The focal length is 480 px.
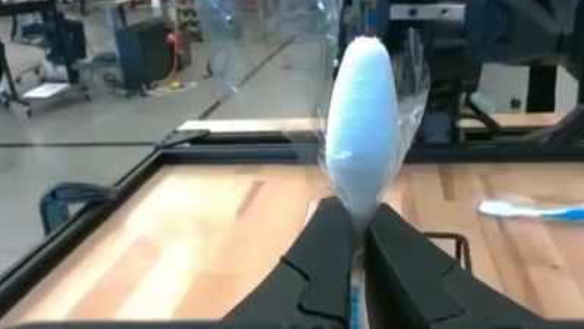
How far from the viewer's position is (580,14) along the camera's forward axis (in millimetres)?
267

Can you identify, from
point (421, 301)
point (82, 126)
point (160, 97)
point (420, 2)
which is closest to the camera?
point (421, 301)

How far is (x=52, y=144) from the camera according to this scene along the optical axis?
328.6 cm

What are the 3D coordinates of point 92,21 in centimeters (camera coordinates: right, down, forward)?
(-187.9, -135.3, 451.4)

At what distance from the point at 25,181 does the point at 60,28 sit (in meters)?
1.91

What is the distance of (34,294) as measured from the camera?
1.379 feet

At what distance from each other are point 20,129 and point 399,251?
13.466 ft

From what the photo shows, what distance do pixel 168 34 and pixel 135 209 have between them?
169.82 inches

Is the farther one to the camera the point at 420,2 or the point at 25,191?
the point at 25,191

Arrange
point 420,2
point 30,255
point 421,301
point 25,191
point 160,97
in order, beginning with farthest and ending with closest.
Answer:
point 160,97
point 25,191
point 30,255
point 420,2
point 421,301

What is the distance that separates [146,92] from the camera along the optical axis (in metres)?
4.28

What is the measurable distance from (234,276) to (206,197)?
0.16 metres

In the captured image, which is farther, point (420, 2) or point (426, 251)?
point (420, 2)

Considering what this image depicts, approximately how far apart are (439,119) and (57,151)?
3.06 metres

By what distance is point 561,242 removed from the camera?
410 mm

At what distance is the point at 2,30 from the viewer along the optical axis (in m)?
4.07

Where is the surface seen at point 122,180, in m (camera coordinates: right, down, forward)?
(-0.202, 0.018, 0.582)

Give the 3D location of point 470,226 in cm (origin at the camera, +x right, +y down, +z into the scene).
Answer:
(16.9, 5.8, 44.9)

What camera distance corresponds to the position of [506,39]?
26.9cm

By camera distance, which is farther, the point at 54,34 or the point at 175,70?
the point at 175,70

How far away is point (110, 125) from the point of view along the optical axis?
354.0 centimetres

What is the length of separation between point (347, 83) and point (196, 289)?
0.34m

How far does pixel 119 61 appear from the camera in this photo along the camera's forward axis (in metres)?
4.22
